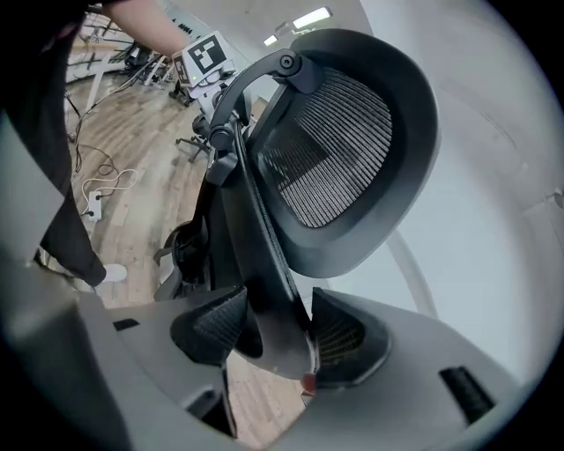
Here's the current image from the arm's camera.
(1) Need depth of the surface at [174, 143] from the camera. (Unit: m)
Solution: 1.326
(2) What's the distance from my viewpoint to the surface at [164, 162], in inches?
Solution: 43.6
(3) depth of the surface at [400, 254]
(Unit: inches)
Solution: 44.5
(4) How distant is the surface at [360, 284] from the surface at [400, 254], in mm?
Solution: 546
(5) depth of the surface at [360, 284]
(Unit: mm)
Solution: 1296
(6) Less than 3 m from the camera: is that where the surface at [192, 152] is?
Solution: Yes
